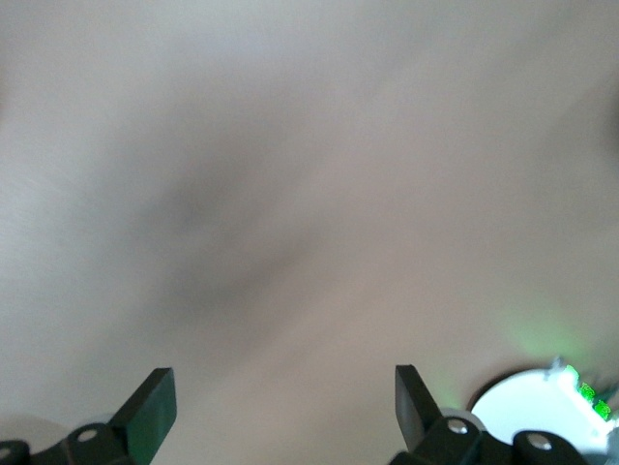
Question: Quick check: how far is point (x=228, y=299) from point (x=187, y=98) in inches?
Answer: about 8 inches

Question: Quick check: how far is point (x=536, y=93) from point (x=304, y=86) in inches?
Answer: about 8 inches

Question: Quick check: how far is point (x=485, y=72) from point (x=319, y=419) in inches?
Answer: about 17 inches

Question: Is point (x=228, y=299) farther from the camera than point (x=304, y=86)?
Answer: yes

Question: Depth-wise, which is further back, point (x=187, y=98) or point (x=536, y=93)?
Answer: point (x=536, y=93)

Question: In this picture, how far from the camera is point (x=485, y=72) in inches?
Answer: about 12 inches

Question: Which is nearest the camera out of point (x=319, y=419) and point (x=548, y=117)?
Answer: point (x=548, y=117)

